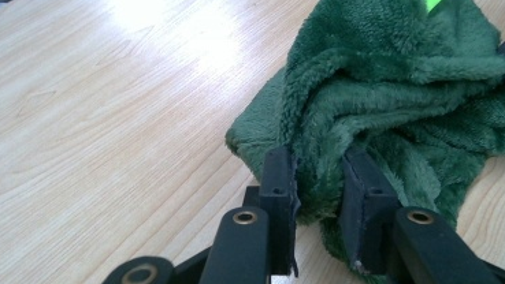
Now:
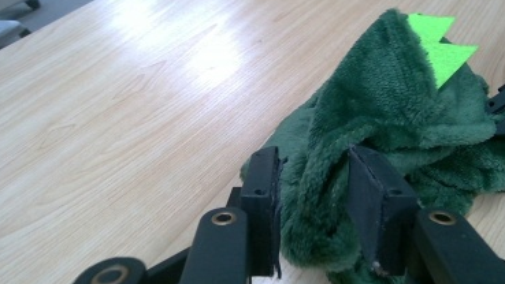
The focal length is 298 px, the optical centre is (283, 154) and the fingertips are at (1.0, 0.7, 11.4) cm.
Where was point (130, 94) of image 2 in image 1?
[115, 60]
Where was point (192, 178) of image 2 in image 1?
[179, 144]
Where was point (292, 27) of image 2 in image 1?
out of view
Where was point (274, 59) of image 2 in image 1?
[269, 22]
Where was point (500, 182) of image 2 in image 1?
out of view
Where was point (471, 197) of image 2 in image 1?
[483, 158]
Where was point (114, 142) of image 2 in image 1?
[96, 109]
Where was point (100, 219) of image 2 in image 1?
[80, 187]
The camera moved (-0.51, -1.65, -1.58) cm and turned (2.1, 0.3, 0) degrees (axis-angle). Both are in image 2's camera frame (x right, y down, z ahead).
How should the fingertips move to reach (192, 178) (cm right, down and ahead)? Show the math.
Match in image 1: (179, 144)
Lens distortion: small
Corrected for the turn = (179, 144) rotated by (-2.1, -0.3, 0) degrees = (177, 155)
Disparity in y = 155 - 178 = -23 px
Pixels from centre = 155 - 154 = 1 px
Depth = (focal length * move down - pixels from centre * move ahead) / disparity = (298 * (-1.65) - 1 * (-1.58)) / (-23) = (-491.7 - (-1.58)) / (-23) = -490.12 / (-23) = 21.3 cm
Right of the camera = (x - centre x) * depth / focal length = (192 - 283) * 21.3 / 298 = -6.5 cm
Down from the camera = (y - centre y) * depth / focal length = (178 - 154) * 21.3 / 298 = 1.7 cm
Offset = (right, down, depth) - fingertips = (-6.5, 1.7, 21.3) - (1.0, 0.7, 11.4) = (-7.5, 1.0, 9.9) cm
If I closed now, would that point be between the fingertips? no
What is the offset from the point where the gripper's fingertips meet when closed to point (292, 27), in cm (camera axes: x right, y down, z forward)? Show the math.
Match in image 1: out of view, so can't triangulate
Estimated depth: about 30.4 cm
Right of the camera = (x - centre x) * depth / focal length = (292 - 283) * 30.4 / 298 = 0.9 cm
Down from the camera = (y - centre y) * depth / focal length = (27 - 154) * 30.4 / 298 = -13.0 cm
Offset = (right, down, depth) - fingertips = (0.9, -13.0, 30.4) - (1.0, 0.7, 11.4) = (-0.1, -13.7, 19.0) cm
If I closed now, would that point be between the fingertips? no
